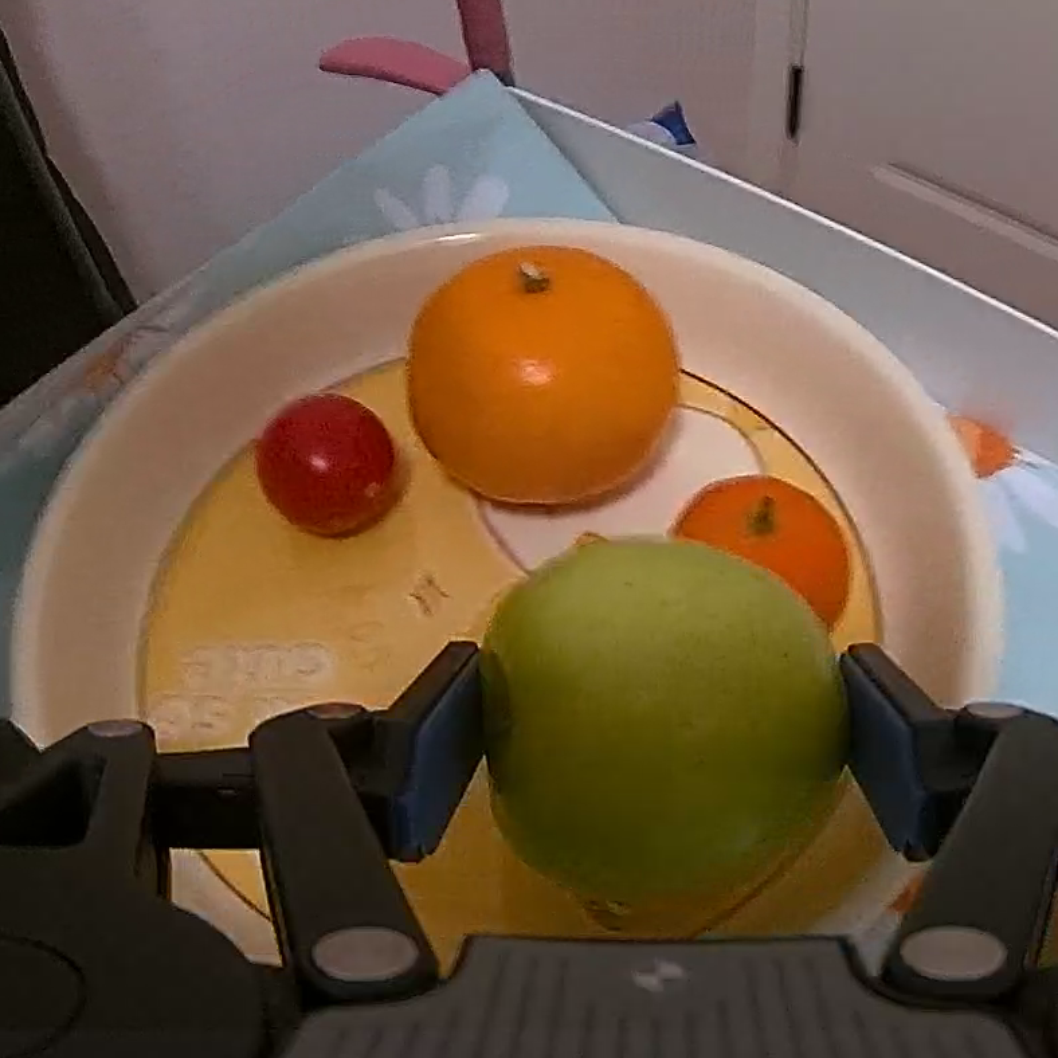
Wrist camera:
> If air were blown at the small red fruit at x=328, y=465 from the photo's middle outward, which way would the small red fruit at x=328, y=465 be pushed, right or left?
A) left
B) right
A
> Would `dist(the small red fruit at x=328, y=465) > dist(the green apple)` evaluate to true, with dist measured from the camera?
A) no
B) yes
B
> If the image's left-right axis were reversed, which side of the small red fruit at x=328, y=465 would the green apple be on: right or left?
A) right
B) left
B
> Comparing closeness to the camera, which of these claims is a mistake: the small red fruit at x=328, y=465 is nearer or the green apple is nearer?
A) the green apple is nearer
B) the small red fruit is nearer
B
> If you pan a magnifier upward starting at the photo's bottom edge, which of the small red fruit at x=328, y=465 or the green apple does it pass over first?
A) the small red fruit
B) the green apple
B
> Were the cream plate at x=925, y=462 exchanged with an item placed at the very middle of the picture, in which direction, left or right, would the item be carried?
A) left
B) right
B
